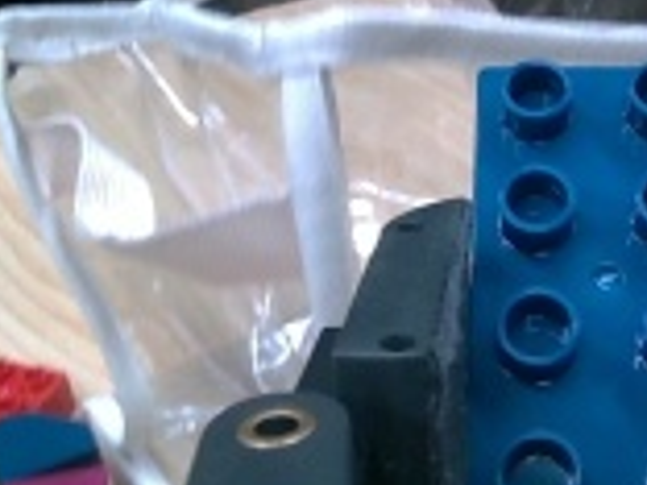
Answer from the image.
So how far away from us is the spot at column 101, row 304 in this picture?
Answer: About 31cm.
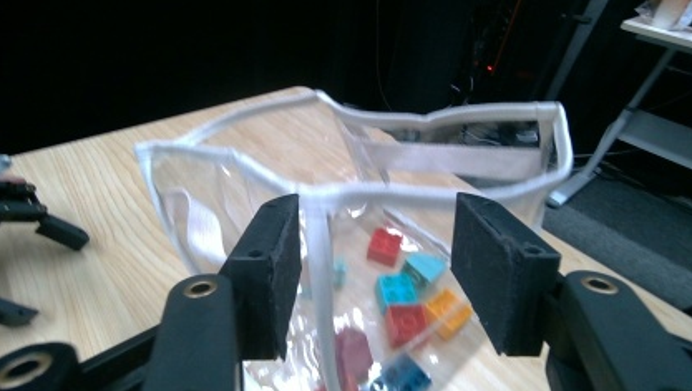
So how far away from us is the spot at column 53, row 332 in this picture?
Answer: About 29cm.
